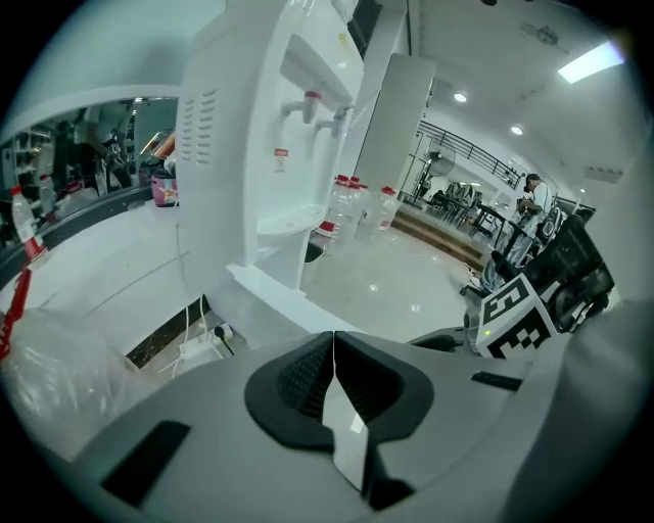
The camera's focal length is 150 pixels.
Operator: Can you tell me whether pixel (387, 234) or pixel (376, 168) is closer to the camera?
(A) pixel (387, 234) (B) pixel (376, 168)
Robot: (B) pixel (376, 168)
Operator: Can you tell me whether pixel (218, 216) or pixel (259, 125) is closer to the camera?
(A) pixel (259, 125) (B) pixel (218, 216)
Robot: (A) pixel (259, 125)
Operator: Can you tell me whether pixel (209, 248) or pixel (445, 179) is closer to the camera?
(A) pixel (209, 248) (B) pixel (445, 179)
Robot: (A) pixel (209, 248)
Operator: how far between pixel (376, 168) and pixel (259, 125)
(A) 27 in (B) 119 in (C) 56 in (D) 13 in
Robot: (C) 56 in
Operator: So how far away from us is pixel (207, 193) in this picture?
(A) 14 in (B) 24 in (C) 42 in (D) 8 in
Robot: (D) 8 in
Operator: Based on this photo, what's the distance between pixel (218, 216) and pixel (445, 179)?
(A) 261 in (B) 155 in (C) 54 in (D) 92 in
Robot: (B) 155 in
